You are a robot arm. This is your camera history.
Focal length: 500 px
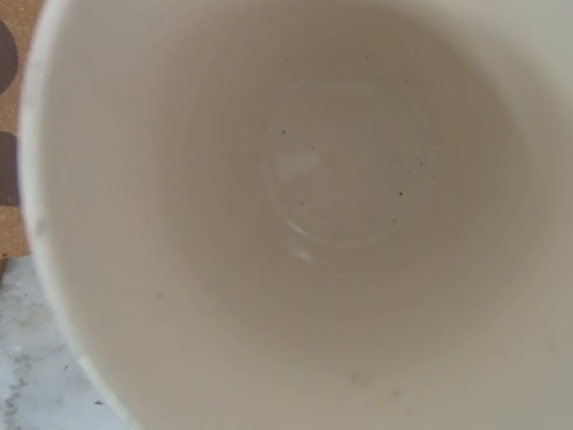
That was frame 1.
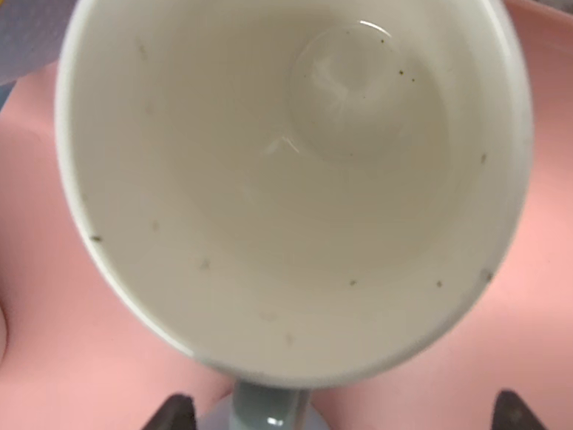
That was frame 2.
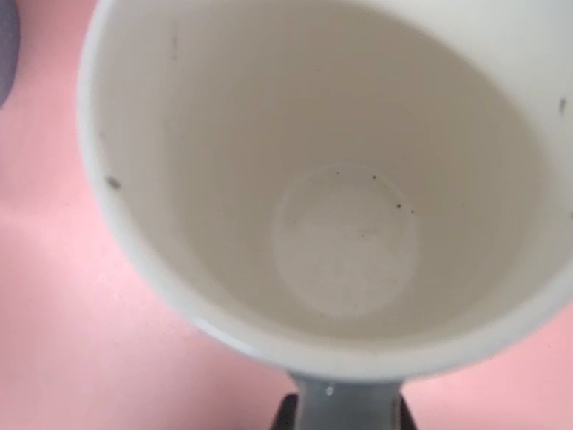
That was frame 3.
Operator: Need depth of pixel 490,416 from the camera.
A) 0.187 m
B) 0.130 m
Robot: A
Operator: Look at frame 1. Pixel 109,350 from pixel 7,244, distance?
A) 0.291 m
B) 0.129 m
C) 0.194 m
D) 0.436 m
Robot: B
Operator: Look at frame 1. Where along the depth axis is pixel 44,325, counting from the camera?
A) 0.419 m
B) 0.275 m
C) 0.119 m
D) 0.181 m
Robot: D
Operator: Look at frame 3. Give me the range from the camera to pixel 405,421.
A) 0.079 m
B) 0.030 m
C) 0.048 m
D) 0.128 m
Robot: A
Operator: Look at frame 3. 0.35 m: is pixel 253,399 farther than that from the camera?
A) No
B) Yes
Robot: A
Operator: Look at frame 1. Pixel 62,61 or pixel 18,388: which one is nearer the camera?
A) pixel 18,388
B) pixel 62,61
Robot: B
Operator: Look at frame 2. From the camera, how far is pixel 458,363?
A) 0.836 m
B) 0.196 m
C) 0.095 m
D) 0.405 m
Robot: B
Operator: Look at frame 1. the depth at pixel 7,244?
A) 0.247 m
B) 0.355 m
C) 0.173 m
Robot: C
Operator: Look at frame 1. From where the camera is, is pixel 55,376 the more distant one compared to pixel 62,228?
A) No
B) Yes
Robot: B
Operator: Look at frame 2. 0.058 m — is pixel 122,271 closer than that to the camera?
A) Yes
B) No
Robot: B
